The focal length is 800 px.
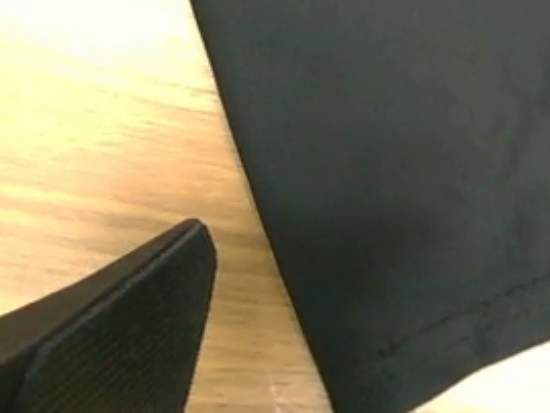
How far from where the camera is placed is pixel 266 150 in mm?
184

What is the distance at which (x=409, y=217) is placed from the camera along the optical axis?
0.619ft

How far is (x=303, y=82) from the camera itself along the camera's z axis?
0.601 feet

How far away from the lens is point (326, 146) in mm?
185

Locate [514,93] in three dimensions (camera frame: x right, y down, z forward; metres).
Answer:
(0.058, -0.027, 0.186)

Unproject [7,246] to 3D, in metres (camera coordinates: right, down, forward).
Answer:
(-0.056, 0.008, 0.186)

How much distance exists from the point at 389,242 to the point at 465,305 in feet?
0.081

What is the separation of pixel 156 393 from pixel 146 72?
79 mm

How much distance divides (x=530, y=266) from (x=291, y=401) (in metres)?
0.066

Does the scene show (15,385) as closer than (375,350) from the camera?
Yes

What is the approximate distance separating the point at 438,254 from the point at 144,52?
0.082m

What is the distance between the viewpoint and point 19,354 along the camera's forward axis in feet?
0.311

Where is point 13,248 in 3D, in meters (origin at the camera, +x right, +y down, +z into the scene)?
(-0.055, 0.008, 0.186)

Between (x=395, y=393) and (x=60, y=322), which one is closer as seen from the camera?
(x=60, y=322)

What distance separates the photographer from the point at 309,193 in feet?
0.611

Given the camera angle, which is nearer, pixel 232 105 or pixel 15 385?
pixel 15 385

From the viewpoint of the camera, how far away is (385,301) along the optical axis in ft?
0.624

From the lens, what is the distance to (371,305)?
7.48 inches

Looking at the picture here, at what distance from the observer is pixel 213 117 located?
185 mm

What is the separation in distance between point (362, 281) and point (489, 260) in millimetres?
32
